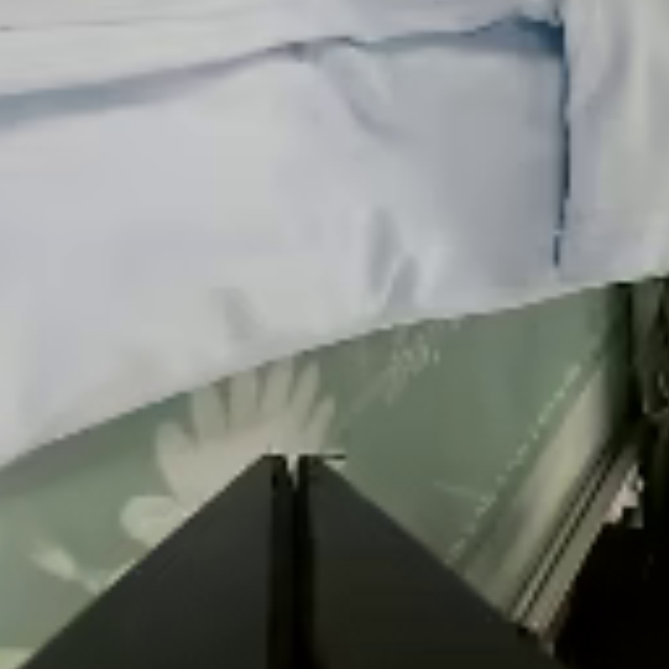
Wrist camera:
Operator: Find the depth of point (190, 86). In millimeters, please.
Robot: 317mm.
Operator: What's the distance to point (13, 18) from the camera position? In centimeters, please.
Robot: 26.2cm.
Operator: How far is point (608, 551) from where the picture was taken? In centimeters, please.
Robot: 68.3cm.
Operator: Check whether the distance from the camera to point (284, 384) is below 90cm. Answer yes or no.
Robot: Yes.
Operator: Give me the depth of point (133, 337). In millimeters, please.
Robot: 310mm.
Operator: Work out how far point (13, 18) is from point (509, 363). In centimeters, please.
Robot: 32.2cm.
